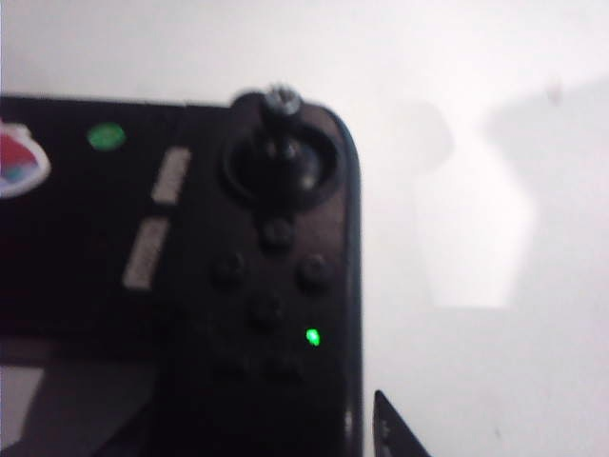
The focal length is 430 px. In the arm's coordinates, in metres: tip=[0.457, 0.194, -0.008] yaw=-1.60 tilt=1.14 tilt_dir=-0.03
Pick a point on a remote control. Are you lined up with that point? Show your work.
Remote control: at (186, 235)
Spot straight below the gripper: (269, 395)
Gap right in the picture ~ -0.020 m
Gap up in the picture ~ 0.031 m
Picture right, in the arm's axes = (cos(yaw), sin(yaw)) = (cos(-1.60), sin(-1.60)) = (-0.029, -1.000)
Picture up, in the arm's axes = (-sin(yaw), cos(yaw)) = (1.000, -0.029)
Move = gap right * picture right + gap up * picture up = -0.020 * (-0.029, -1.000) + 0.031 * (1.000, -0.029) = (0.032, 0.019) m
Goal = tip + move = (0.457, 0.194) + (0.032, 0.019) = (0.489, 0.213) m
Length of the move = sqrt(0.032**2 + 0.019**2) = 0.037 m
Lined up (within 0.02 m)? 0.037 >= 0.02, so no
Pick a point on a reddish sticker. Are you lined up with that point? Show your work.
Reddish sticker: at (24, 162)
Spot straight below the gripper: (269, 395)
Gap right in the picture ~ -0.074 m
Gap up in the picture ~ 0.060 m
Picture right, in the arm's axes = (cos(yaw), sin(yaw)) = (cos(-1.60), sin(-1.60)) = (-0.029, -1.000)
Picture up, in the arm's axes = (-sin(yaw), cos(yaw)) = (1.000, -0.029)
Move = gap right * picture right + gap up * picture up = -0.074 * (-0.029, -1.000) + 0.060 * (1.000, -0.029) = (0.062, 0.072) m
Goal = tip + move = (0.457, 0.194) + (0.062, 0.072) = (0.519, 0.266) m
Length of the move = sqrt(0.062**2 + 0.072**2) = 0.095 m
Lined up (within 0.02 m)? 0.095 >= 0.02, so no
